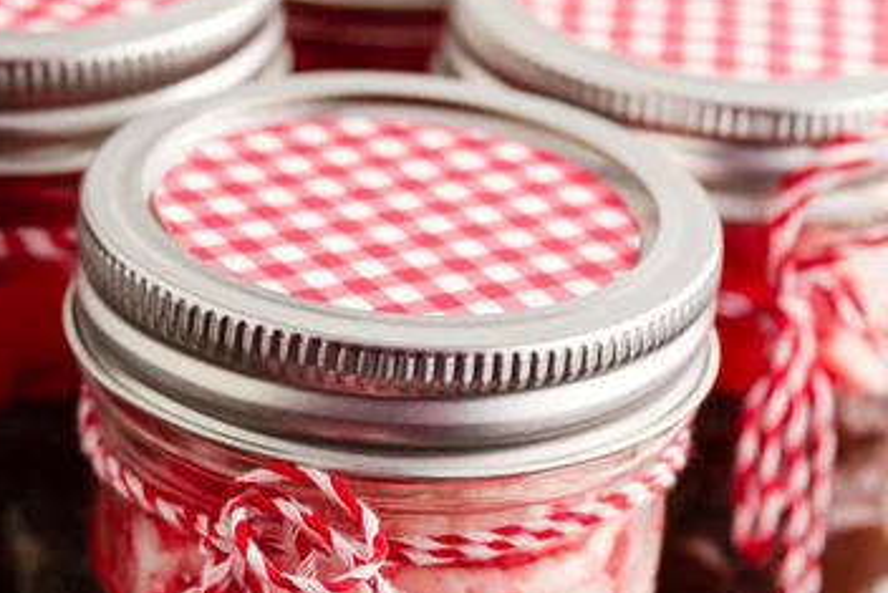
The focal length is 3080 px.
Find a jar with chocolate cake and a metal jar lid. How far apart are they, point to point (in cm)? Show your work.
Jar with chocolate cake: pixel (374, 543), depth ≈ 34.2 cm
Metal jar lid: pixel (397, 276), depth ≈ 36.0 cm
Offset across the image ≈ 3.1 cm
Depth offset = 36.0 - 34.2 = 1.8 cm
Straight-line distance = √(offset across the image² + depth offset²) = √(3.1² + 1.8²) = 3.6 cm
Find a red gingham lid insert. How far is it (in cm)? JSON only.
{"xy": [397, 215], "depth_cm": 37.3}
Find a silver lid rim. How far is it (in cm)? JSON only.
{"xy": [420, 420], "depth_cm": 34.3}
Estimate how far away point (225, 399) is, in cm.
34.7
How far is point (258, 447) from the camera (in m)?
0.347
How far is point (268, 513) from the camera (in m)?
0.348
